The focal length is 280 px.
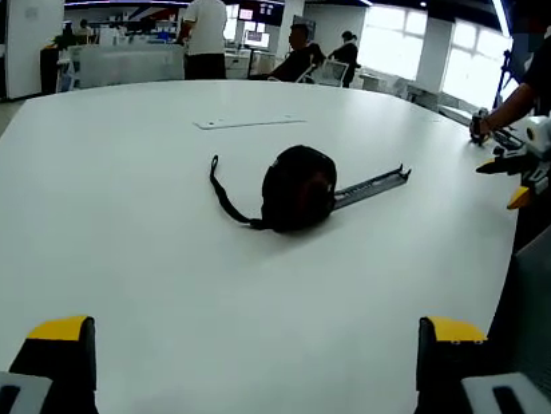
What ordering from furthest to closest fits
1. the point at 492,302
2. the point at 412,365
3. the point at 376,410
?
the point at 492,302, the point at 412,365, the point at 376,410

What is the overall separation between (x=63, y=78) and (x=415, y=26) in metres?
6.484

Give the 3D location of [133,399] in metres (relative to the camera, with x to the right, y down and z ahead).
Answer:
(-0.095, 0.132, 0.140)

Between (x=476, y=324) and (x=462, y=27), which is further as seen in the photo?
(x=462, y=27)

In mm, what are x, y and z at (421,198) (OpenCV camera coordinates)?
(275, -13, 479)

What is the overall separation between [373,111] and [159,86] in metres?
0.951

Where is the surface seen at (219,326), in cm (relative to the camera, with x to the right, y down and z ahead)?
(-4.4, 9.6, 21.1)

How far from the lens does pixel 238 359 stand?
18.8 cm

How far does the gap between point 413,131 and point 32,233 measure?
3.942ft

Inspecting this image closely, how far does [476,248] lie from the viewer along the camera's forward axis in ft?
1.195

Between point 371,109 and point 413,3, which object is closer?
point 371,109

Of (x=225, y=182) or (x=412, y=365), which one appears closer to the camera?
(x=412, y=365)

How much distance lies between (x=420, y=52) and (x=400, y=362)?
6541mm

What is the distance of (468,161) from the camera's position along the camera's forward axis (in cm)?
83.3

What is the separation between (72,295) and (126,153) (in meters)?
0.310

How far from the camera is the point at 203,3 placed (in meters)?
2.345

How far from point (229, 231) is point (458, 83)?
6.188m

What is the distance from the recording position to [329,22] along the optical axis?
19.864ft

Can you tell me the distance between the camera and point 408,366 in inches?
7.65

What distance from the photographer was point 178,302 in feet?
0.726

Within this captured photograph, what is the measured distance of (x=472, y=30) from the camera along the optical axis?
381.5 centimetres

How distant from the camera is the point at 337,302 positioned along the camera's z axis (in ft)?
0.825

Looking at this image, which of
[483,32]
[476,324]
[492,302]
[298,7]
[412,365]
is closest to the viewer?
[412,365]
